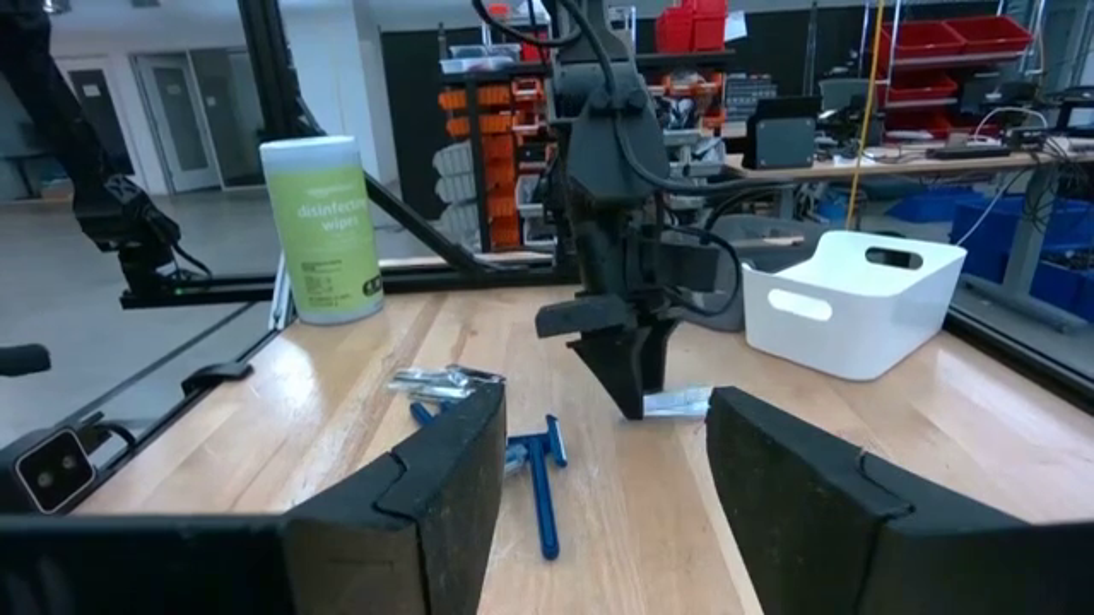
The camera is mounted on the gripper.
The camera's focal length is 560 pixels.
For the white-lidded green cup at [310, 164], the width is 0.099 m.
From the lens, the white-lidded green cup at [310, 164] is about 0.588 m away.
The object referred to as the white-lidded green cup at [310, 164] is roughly 0.208 m long.
